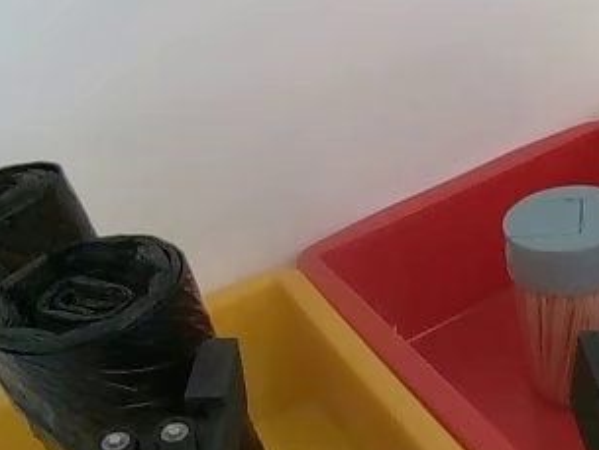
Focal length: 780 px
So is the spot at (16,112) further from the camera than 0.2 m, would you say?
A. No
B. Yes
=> B.
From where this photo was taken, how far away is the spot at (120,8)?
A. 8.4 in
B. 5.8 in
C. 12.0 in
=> C.
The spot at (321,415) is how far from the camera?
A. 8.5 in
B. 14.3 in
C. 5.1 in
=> B.
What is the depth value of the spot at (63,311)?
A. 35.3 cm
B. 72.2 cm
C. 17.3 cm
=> C.
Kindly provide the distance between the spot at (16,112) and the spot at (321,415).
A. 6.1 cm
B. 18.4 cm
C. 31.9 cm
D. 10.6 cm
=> B.
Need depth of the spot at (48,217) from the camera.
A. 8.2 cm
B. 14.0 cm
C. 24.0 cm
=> C.
